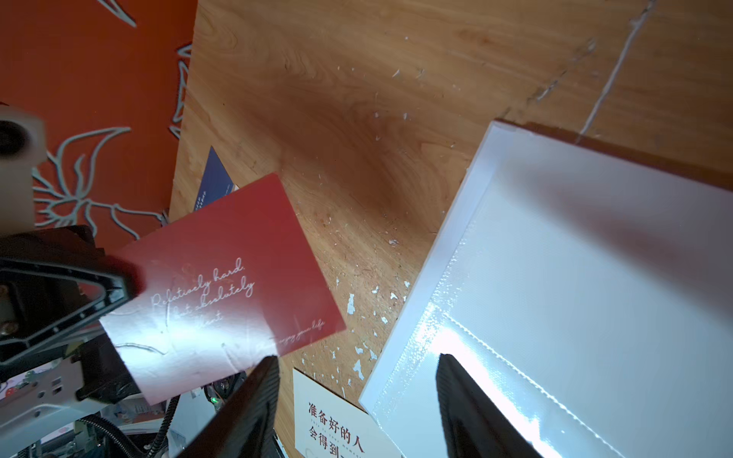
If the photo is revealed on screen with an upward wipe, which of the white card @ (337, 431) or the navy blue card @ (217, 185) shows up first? The white card.
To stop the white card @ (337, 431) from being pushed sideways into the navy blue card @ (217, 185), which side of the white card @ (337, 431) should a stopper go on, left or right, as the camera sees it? Left.
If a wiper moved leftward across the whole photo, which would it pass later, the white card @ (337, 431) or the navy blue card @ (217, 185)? The navy blue card.
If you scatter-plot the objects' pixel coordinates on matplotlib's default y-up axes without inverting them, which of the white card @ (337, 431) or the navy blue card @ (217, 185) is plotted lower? The navy blue card.
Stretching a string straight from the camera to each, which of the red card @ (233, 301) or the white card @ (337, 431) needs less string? The red card.
